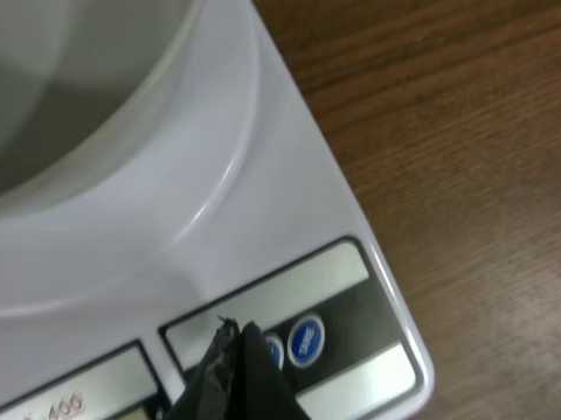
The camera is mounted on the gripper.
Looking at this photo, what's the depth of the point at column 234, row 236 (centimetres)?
That's 11.7cm.

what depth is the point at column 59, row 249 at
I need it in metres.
I'd say 0.098m.

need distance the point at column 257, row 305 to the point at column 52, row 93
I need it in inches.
approx 3.3in

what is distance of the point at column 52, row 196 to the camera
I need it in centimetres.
Maybe 9.5cm.

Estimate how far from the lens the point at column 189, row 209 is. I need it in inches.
Close to 4.2in.

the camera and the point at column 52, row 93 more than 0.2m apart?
no

